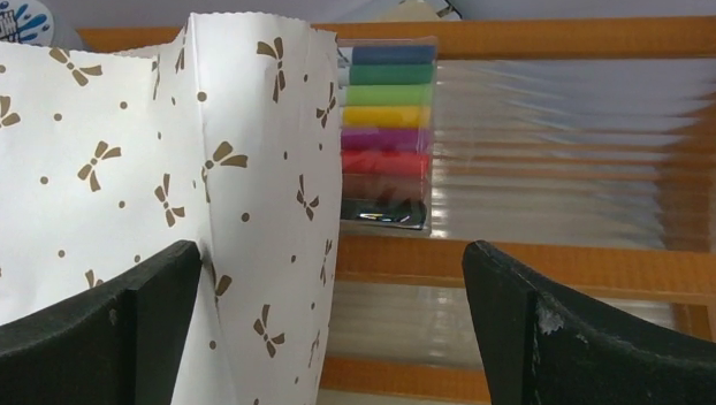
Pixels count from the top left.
| measured depth of pixel x=386, y=31 | 26 cm |
| measured depth of pixel x=679, y=216 | 34 cm |
| measured depth of pixel x=587, y=226 | 37 cm |
